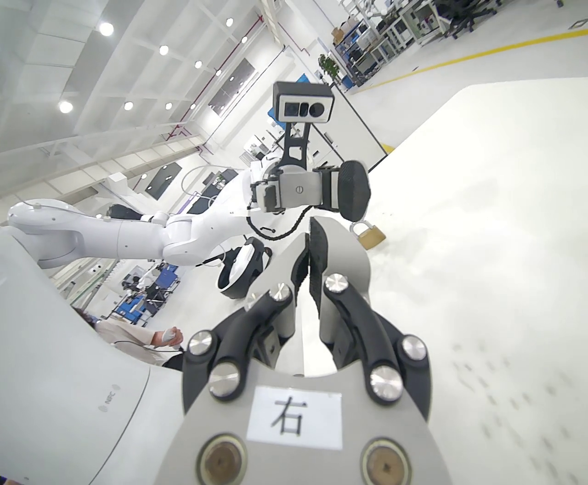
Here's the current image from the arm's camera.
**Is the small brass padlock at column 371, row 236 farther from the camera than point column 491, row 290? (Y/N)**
Y

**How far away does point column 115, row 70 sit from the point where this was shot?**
Maybe 321cm.

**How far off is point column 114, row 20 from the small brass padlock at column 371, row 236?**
Around 434cm, point to point.

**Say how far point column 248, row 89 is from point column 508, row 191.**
Looks like 671cm.

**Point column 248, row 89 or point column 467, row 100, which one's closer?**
The closer one is point column 467, row 100.

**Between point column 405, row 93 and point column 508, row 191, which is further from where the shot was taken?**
Point column 405, row 93 sits farther back.

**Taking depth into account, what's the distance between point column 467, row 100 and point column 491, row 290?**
46cm

